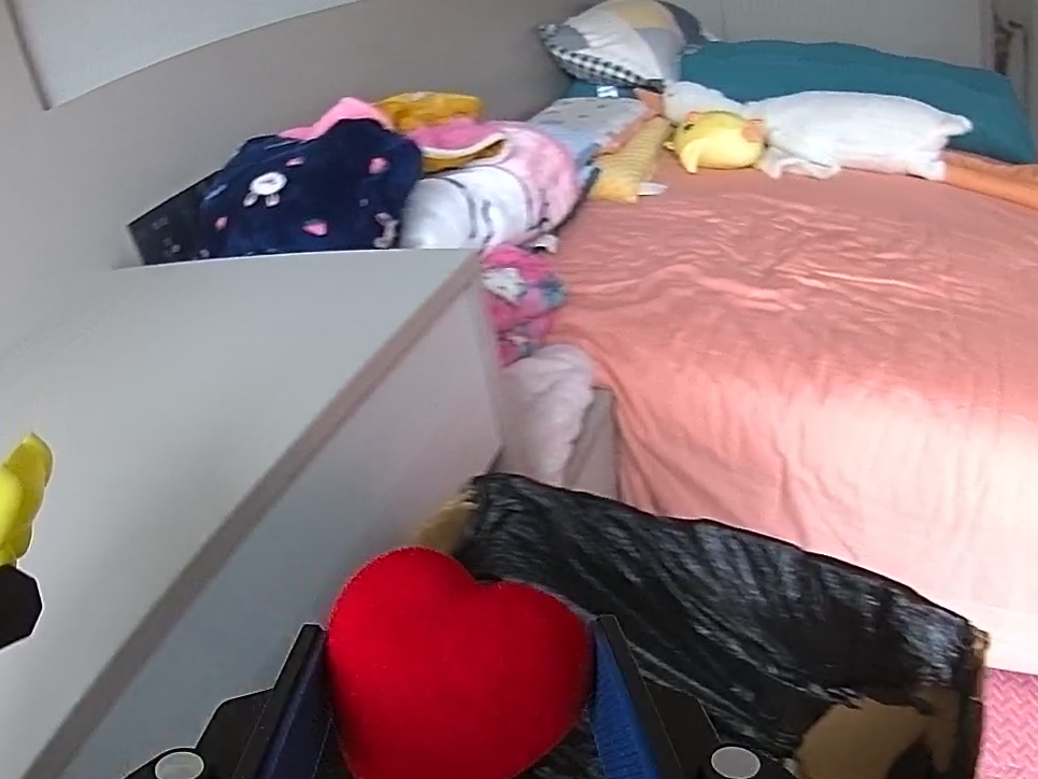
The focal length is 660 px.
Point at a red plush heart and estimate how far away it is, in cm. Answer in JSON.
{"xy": [455, 676], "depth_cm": 10.2}
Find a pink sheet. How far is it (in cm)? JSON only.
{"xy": [903, 448], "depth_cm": 66.8}
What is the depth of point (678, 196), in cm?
116.9
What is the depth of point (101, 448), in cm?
37.3
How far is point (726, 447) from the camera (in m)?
0.79
